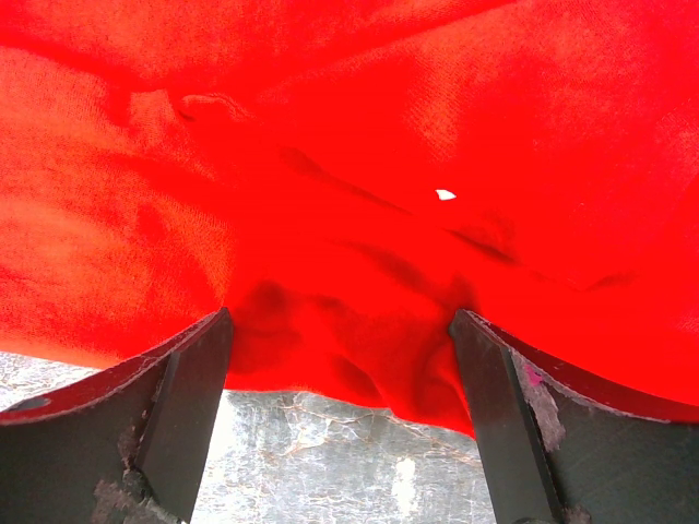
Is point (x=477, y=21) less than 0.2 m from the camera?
Yes.
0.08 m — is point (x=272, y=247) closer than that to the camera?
No.
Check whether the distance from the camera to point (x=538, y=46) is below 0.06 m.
No.
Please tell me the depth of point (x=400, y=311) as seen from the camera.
0.141 m.
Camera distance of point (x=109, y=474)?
0.074 m.
